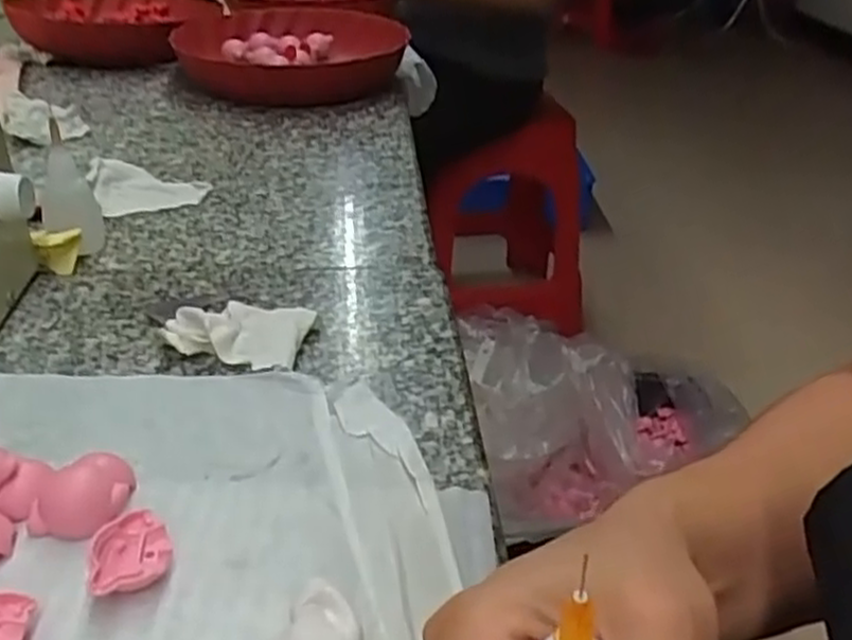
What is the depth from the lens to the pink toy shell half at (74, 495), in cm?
32.6
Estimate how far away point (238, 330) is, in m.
0.42
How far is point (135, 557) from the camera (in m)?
0.29
